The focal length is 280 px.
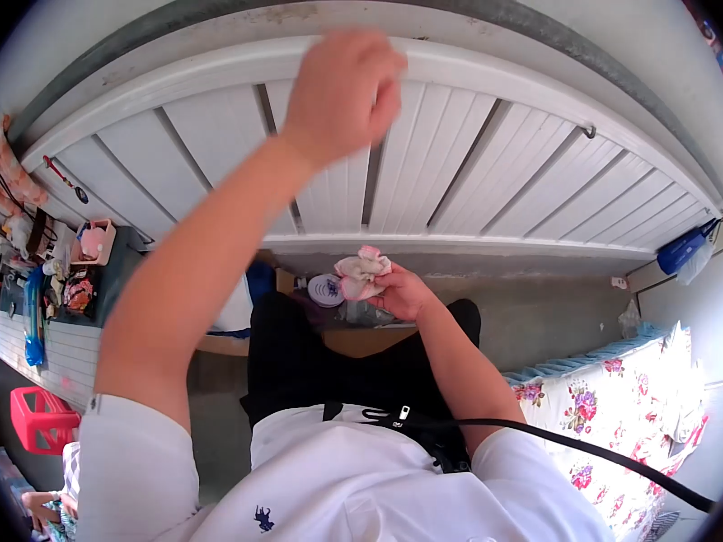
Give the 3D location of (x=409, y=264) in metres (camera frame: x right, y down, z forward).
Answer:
(0.178, -0.026, 1.007)

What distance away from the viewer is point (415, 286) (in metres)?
0.494

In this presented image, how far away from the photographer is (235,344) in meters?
0.853

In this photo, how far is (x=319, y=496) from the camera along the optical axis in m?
0.186

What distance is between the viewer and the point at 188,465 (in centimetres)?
14.4

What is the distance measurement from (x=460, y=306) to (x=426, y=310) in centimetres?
26.3

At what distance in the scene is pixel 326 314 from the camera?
1.144 metres

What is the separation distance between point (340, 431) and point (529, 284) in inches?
47.18

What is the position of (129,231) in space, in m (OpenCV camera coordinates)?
(-0.615, -0.104, 0.537)

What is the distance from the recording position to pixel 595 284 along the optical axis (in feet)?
3.782

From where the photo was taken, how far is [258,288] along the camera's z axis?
2.941 ft

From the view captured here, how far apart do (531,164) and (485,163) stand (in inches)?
3.74

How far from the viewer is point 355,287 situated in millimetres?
553

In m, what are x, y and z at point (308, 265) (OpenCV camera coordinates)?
(-0.203, -0.023, 1.058)

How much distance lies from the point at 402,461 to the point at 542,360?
139.9 cm

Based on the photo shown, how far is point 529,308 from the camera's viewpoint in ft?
3.881
